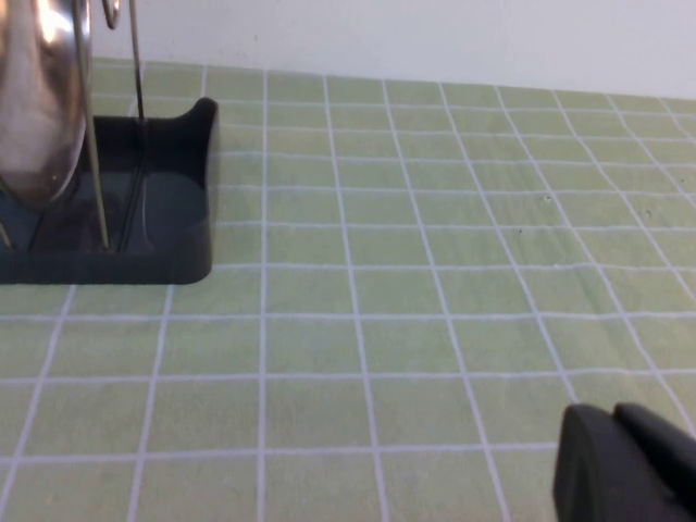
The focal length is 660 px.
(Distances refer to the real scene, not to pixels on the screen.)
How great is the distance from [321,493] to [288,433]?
0.032 meters

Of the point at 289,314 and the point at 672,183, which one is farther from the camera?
the point at 672,183

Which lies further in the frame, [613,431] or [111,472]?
[111,472]

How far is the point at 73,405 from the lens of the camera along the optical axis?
0.292 meters

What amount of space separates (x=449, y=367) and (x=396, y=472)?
0.069 m

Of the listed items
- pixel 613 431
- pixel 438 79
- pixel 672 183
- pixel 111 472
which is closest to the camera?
pixel 613 431

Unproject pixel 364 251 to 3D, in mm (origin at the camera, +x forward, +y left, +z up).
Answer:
(394, -11, 14)

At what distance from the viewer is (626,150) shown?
520 millimetres

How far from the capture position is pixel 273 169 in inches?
17.76

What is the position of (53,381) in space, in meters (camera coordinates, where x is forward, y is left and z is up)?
(0.301, 0.132, -0.048)

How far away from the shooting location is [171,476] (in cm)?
27.2

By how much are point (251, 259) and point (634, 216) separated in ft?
0.858

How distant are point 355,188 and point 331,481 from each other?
221mm

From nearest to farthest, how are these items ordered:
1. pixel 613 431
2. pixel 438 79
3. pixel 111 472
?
pixel 613 431 < pixel 111 472 < pixel 438 79

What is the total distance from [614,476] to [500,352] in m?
0.256

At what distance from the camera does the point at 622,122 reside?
21.85 inches

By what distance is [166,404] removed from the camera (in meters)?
0.298

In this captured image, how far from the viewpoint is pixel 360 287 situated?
1.211 feet

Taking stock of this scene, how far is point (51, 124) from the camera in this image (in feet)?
1.154

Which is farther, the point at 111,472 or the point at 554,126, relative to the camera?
the point at 554,126

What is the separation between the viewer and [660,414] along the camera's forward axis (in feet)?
1.062

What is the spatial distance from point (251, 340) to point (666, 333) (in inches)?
8.92

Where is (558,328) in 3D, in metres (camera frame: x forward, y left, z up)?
(0.360, -0.116, -0.029)
